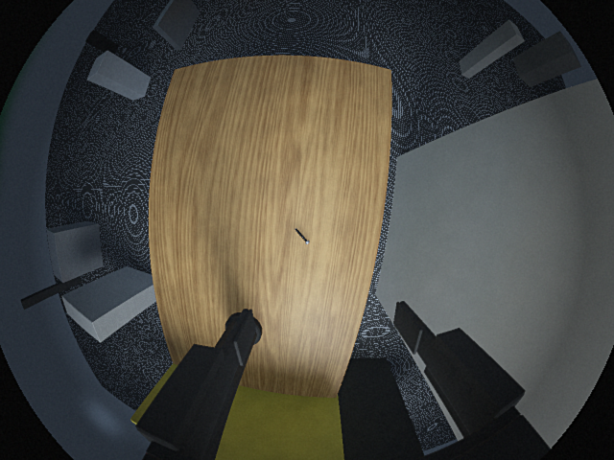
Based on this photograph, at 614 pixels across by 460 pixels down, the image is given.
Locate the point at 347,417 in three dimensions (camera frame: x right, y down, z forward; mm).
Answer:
(240, 1104, 823)

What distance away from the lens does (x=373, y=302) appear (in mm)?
1299

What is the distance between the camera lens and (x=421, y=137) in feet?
3.660

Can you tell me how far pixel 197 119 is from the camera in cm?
36.3

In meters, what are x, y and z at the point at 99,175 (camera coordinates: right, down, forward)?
(-2.057, -0.537, 1.212)

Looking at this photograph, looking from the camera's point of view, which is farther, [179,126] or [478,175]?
[478,175]

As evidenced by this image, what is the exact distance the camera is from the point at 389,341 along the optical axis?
135.2 cm

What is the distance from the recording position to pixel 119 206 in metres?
1.252

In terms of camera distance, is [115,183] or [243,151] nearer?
[243,151]

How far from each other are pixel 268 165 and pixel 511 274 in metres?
0.617

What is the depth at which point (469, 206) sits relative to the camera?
1.640 ft

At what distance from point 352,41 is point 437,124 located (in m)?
0.866

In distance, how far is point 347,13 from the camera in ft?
3.125

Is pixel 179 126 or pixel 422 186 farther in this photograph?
pixel 422 186

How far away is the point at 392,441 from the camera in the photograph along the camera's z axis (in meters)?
0.610

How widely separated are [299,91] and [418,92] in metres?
1.275

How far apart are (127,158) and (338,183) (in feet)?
6.113
